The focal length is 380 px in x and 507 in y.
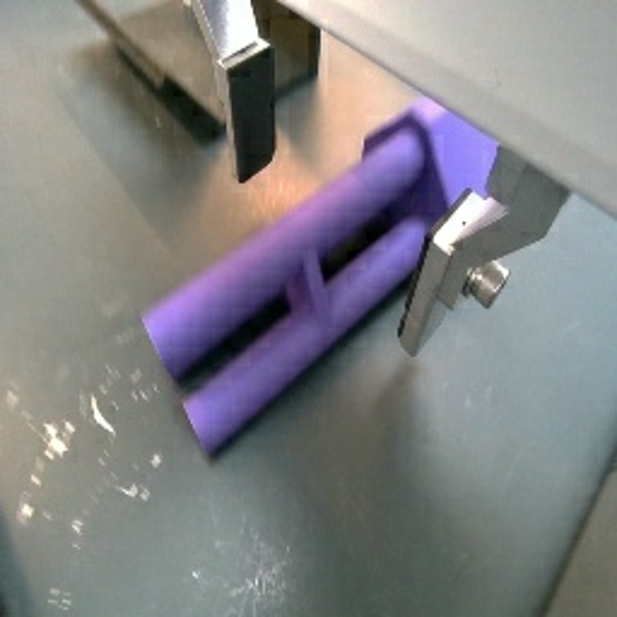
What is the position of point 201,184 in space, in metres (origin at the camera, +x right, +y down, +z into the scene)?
(-0.051, -0.048, 0.192)

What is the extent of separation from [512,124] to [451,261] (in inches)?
1.90

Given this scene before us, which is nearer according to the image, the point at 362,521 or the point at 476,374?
the point at 362,521

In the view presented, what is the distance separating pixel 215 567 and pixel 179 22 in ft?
0.84

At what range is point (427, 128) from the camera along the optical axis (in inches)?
5.42

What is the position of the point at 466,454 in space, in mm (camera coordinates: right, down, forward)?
(58, 38, 132)

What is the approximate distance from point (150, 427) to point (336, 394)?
6.7 cm

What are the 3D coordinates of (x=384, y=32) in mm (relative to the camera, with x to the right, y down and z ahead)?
(16, -39, 70)

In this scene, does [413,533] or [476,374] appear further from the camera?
[476,374]

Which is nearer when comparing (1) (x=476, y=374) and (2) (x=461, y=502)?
(2) (x=461, y=502)

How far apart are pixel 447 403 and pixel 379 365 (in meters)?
0.03

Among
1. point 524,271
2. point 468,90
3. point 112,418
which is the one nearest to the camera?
point 468,90

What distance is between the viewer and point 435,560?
117 millimetres

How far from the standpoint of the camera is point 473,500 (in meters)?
0.12

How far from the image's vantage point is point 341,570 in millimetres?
115

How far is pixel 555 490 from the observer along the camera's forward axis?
0.13 m

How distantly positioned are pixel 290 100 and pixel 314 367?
0.14 m

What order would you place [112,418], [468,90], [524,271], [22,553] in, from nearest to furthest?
[468,90] → [22,553] → [112,418] → [524,271]

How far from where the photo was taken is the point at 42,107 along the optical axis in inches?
8.60

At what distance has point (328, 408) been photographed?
139mm

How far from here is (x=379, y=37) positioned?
0.07 metres

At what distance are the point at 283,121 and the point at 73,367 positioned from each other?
0.479ft

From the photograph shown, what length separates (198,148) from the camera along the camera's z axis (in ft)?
0.67
